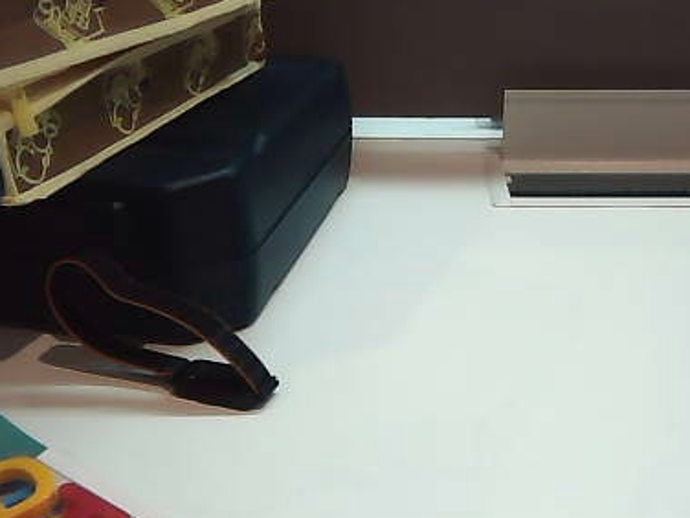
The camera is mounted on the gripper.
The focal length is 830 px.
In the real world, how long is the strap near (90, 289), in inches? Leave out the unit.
5
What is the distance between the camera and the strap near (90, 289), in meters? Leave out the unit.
0.41
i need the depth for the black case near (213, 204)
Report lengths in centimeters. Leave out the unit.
41
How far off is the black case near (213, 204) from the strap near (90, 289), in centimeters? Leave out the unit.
7
